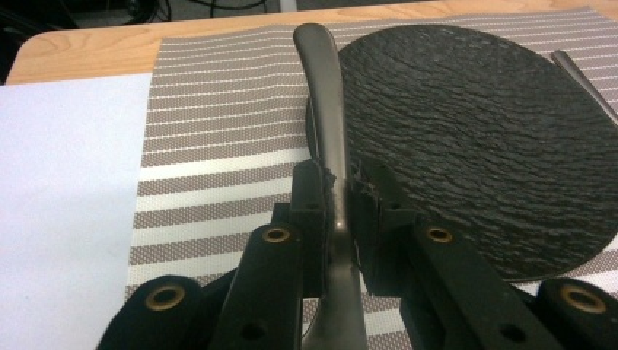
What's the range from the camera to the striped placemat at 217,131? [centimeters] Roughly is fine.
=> About 23 cm from the camera.
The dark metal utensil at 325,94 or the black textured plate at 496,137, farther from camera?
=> The black textured plate.
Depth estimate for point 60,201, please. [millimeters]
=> About 202 mm from the camera.
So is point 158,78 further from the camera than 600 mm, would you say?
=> No.
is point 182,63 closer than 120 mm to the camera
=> No.
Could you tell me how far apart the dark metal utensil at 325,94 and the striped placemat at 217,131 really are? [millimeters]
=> I'd say 139 mm.
